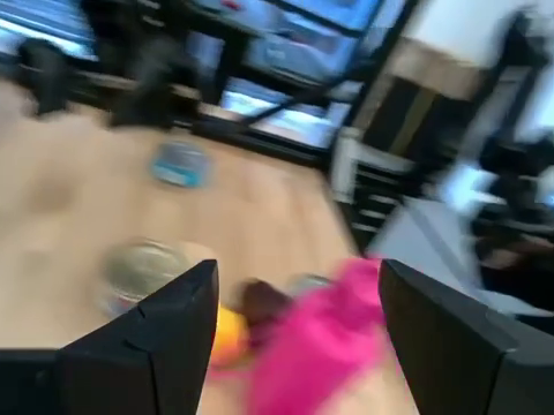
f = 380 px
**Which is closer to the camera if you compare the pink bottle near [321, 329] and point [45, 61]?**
The pink bottle near [321, 329]

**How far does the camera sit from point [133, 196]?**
0.517 metres

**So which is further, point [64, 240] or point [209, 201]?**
Point [209, 201]

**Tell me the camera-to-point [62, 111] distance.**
0.364 metres

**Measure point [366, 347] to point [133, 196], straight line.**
0.382 metres

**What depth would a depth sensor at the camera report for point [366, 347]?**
0.267 metres

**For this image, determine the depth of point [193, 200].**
0.568 metres

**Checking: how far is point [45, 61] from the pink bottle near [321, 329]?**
0.347 metres

